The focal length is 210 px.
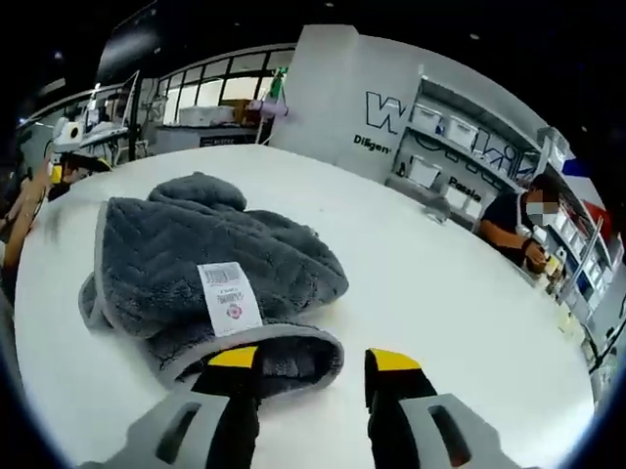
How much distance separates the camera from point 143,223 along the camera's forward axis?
0.111 metres

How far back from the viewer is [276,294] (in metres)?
0.138

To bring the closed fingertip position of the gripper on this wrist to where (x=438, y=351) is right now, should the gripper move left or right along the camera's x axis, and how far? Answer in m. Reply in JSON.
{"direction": "right", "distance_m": 0.137}

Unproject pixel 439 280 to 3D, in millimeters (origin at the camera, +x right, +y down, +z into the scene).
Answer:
(228, 53, 323)

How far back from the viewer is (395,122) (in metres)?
1.987

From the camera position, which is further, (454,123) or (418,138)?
(418,138)

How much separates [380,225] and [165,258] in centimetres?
42.6

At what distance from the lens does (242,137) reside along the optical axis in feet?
7.207

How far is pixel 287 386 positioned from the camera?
0.116 meters

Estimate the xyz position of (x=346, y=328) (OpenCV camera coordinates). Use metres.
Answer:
(0.033, 0.079, 0.199)

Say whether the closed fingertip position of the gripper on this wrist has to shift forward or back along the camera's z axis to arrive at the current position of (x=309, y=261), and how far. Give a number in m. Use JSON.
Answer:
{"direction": "forward", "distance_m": 0.042}

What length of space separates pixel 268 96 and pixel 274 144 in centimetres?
75.7

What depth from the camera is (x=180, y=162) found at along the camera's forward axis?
0.520m

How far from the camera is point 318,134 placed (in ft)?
7.713

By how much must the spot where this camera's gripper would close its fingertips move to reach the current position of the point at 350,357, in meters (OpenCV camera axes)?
(0.022, 0.042, 0.044)

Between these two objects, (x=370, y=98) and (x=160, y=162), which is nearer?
(x=160, y=162)

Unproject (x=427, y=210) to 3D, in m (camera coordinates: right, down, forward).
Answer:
(0.426, -0.155, 0.680)

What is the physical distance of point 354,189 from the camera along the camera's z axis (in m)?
0.675

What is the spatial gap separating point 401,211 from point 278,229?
502 millimetres

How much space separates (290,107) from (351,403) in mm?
2943

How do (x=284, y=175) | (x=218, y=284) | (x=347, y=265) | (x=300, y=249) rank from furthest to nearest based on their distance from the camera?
(x=284, y=175) → (x=347, y=265) → (x=300, y=249) → (x=218, y=284)

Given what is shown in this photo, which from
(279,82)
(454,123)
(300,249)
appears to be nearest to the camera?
(300,249)

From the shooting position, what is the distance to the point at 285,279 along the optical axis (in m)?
0.152

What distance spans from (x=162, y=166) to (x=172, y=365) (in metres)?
0.635

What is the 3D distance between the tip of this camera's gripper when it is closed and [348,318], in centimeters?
8.9

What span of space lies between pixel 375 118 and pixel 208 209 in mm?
2599
